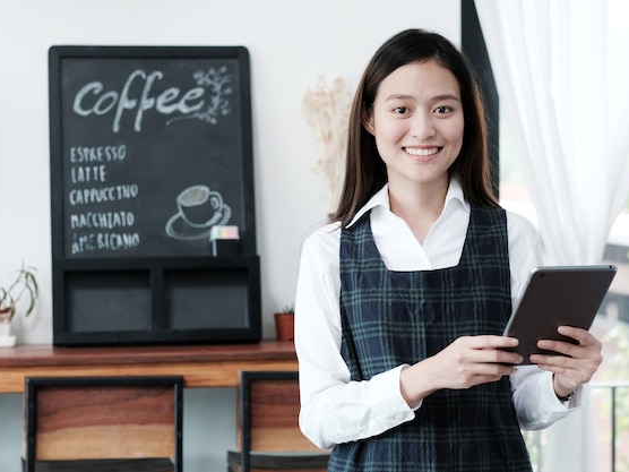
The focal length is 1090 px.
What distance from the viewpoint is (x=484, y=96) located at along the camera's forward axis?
12.2 ft

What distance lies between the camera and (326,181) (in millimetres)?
3652

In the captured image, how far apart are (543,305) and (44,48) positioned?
2.61 meters

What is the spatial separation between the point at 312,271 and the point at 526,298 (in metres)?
0.37

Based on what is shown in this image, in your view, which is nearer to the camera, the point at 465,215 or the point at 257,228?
the point at 465,215

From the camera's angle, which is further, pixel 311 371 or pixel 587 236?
pixel 587 236

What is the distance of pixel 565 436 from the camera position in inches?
131

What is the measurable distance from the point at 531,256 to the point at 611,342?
2.89 meters

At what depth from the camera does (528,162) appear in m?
3.53

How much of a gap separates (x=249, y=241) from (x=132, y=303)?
0.43 meters

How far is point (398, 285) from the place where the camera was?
5.27ft

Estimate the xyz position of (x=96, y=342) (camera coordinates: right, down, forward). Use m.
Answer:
(-0.69, 0.34, 3.46)

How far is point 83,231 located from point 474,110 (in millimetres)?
2168

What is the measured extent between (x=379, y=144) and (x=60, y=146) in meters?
2.16

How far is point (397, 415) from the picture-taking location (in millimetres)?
1496

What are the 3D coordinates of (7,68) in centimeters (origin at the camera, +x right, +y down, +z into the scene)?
(-102, -55, 361)

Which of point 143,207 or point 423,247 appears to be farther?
point 143,207

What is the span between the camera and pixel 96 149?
3605 mm

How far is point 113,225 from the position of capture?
3582 mm

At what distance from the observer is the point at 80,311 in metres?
3.55

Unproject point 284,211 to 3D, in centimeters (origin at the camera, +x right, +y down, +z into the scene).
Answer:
(-10, -8, 369)
